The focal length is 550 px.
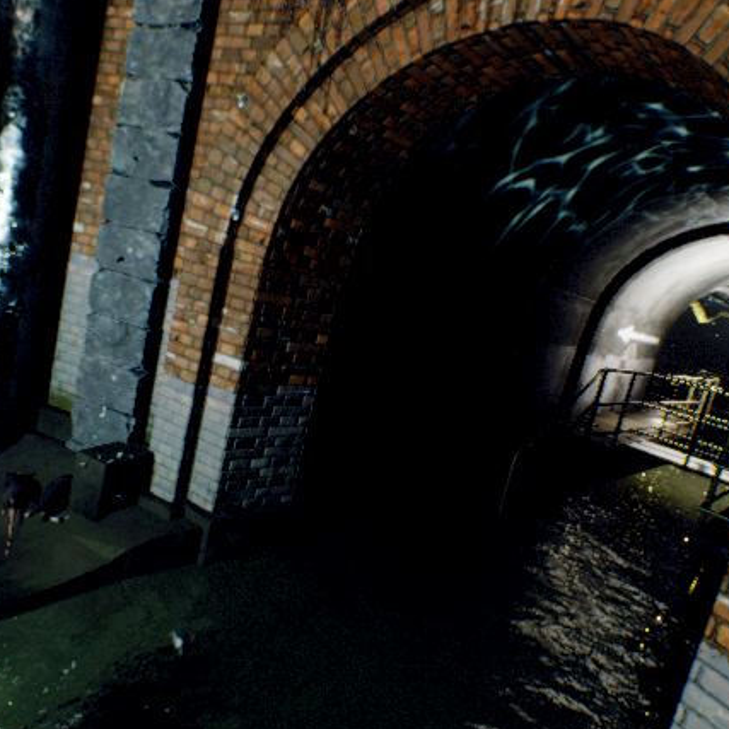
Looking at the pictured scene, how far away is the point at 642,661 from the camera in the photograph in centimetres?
494

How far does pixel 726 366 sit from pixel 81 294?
30156 mm

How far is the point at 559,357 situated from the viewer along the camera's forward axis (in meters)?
9.90

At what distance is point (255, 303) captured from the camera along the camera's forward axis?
4.18m

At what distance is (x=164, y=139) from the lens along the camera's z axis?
4184 millimetres

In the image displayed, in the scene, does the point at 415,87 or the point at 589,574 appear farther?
the point at 589,574

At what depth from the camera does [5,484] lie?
13.7 feet

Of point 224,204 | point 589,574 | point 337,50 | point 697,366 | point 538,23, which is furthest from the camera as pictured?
point 697,366

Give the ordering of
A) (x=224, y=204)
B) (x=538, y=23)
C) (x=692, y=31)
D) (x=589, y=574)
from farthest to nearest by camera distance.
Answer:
(x=589, y=574)
(x=224, y=204)
(x=538, y=23)
(x=692, y=31)

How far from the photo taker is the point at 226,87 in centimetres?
416

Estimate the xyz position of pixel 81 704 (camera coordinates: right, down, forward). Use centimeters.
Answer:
(-162, 193, 309)

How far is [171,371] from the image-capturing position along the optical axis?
4.38m

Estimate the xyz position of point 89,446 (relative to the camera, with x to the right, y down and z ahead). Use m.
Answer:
(-2.40, 0.71, 4.67)

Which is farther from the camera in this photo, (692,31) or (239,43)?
(239,43)

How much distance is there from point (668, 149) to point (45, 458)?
22.5ft

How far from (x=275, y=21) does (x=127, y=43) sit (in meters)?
1.46

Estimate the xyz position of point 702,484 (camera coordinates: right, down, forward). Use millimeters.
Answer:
(7325, 2584, 12239)

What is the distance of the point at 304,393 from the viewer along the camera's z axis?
15.7 feet

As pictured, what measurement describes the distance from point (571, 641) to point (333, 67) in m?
5.08

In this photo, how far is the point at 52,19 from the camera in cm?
406

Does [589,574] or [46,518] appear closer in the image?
[46,518]

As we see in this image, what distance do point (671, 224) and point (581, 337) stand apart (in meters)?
2.41

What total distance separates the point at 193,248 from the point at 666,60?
325cm
